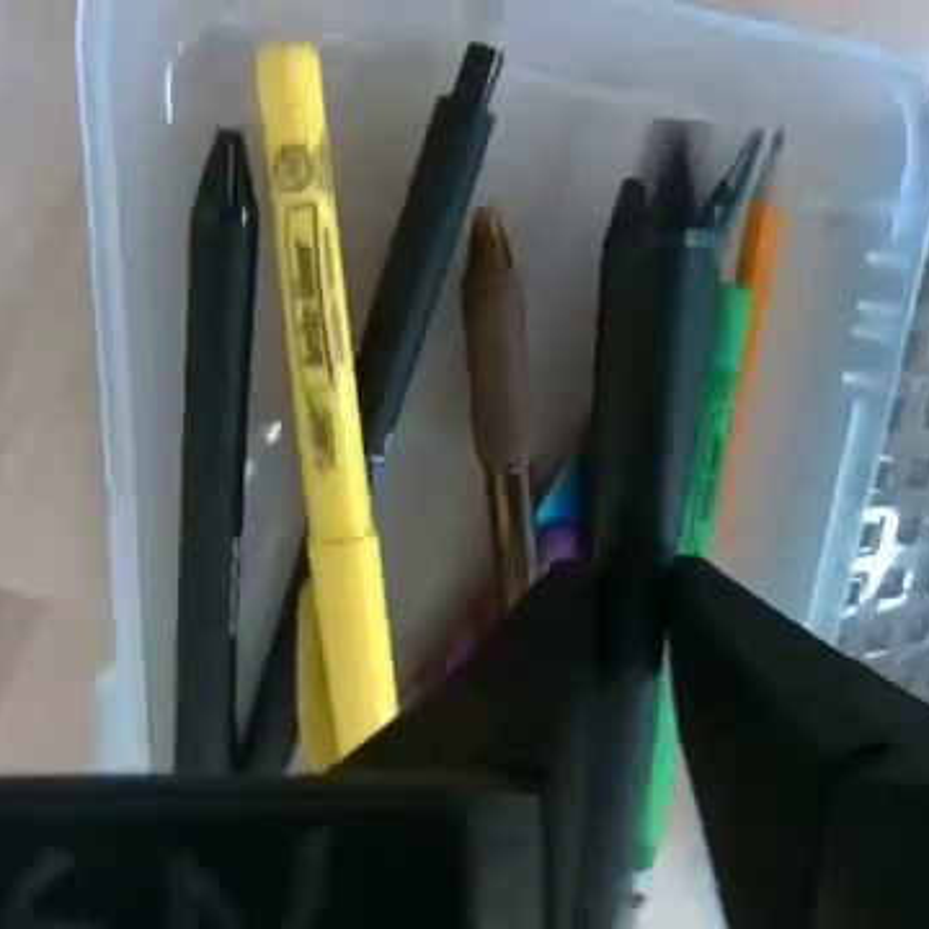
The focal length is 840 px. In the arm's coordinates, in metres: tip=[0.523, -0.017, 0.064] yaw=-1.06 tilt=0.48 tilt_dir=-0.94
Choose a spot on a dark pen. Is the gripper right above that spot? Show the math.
Dark pen: at (623, 388)
Where the gripper would land: (517, 506)
Error right in the picture ≈ 0.000 m
Error up in the picture ≈ 0.028 m
Picture right, in the arm's axes = (cos(yaw), sin(yaw)) = (cos(-1.06), sin(-1.06)) = (0.489, -0.872)
Picture up, in the arm's axes = (-sin(yaw), cos(yaw)) = (0.872, 0.489)
Move = error right × picture right + error up × picture up = 0.000 × (0.489, -0.872) + 0.028 × (0.872, 0.489) = (0.024, 0.014) m
Goal = tip + move = (0.523, -0.017) + (0.024, 0.014) = (0.547, -0.003) m
Distance to move = √(0.024² + 0.014²) = 0.028 m
Lined up (within 0.02 m)? 0.028 ≥ 0.02, so no
